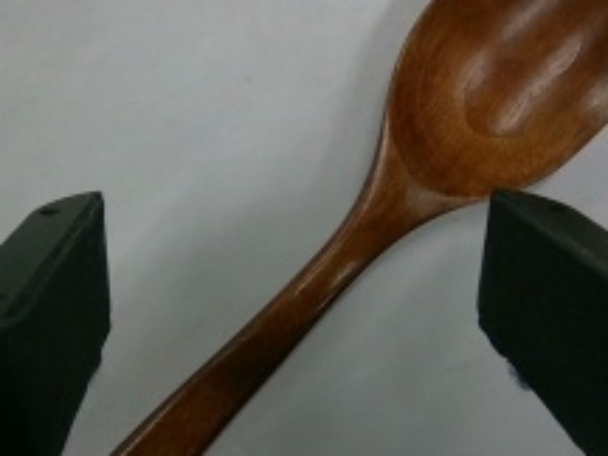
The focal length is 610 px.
Q1. distance from the wooden spoon @ [496, 91] to the point at [156, 384]? No need to be exact.
A1. 4 inches

Q2. Give the depth of the wooden spoon @ [496, 91] relative to the camera. No need to be exact.
A2. 5 inches

Q3. Please give distance of the point at [443, 119] from the point at [85, 173]. No need to be exact.
A3. 3 inches

Q4. the point at [443, 119] or the point at [68, 237] nearer to camera
A4. the point at [68, 237]

Q5. Say whether the point at [74, 9] is located less than 2 inches from the camera that shot this. Answer yes or no.
A5. no

